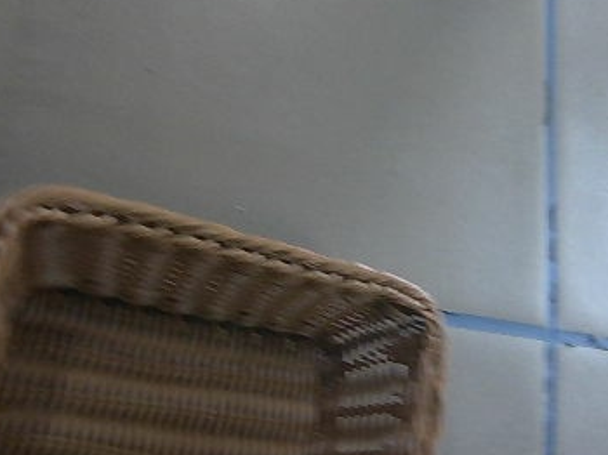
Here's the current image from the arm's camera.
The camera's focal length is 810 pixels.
depth of the spot at (235, 72) (centimeters)	47.8
depth of the spot at (85, 408) (centimeters)	39.3
depth of the spot at (450, 99) (centimeters)	57.6
depth of the spot at (520, 276) (centimeters)	58.5
depth of the spot at (47, 306) (centimeters)	38.8
depth of the spot at (252, 433) (centimeters)	43.6
camera-to-spot at (306, 18) distance (centimeters)	51.4
